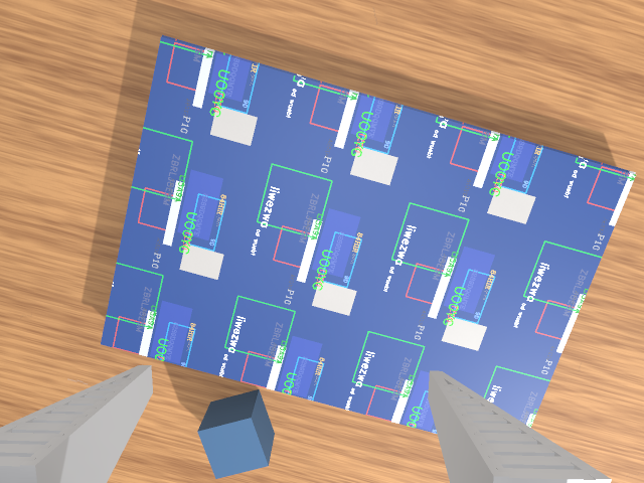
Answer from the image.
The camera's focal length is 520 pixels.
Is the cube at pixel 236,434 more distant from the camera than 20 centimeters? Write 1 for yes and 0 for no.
1
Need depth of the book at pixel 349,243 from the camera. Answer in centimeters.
Maybe 26 centimeters.
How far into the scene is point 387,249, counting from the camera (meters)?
Roughly 0.26 meters.
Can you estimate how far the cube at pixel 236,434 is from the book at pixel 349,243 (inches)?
It comes to 5 inches.
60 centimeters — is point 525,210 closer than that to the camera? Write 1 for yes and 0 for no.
1
